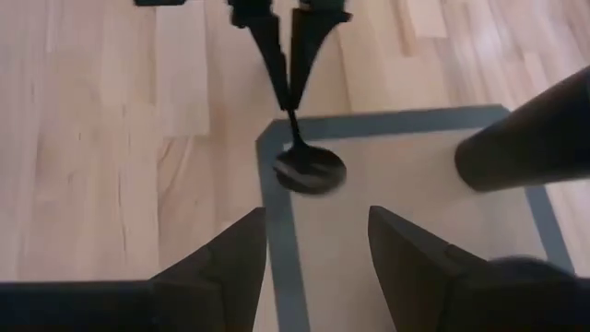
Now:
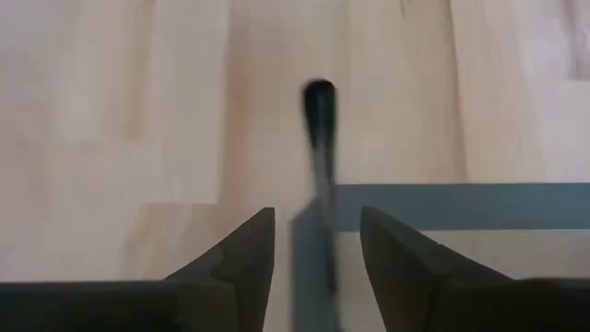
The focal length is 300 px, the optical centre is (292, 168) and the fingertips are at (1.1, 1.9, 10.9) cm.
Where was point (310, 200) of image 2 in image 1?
[269, 122]
